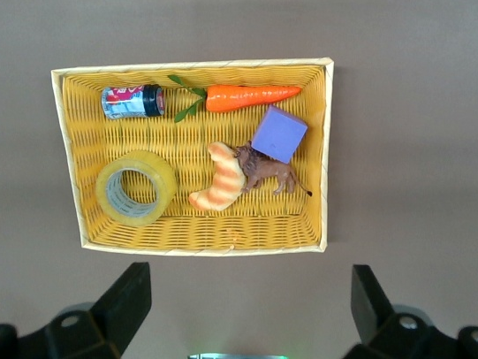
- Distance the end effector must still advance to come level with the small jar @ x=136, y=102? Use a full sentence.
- The forward offset of the small jar @ x=136, y=102 from the gripper's fingertips along the tool axis is 33.8cm.
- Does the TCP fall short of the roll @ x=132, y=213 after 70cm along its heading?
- no
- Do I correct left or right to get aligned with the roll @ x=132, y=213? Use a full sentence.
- The side of the gripper that the roll @ x=132, y=213 is on is the left.
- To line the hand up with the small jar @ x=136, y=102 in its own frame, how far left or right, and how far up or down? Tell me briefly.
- The gripper should go 18.7cm left and 8.7cm up.
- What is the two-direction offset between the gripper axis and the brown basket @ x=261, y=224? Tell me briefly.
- Go 1.1cm left and 11.4cm down.
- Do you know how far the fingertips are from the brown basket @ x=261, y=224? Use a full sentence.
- Measured at the fingertips, my distance to the brown basket @ x=261, y=224 is 41.4cm.
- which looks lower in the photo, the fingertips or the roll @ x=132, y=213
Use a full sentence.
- The fingertips are lower in the photo.
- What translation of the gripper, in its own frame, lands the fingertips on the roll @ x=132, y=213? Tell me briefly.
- The gripper should go 21.7cm left, 8.8cm down and 37.4cm forward.
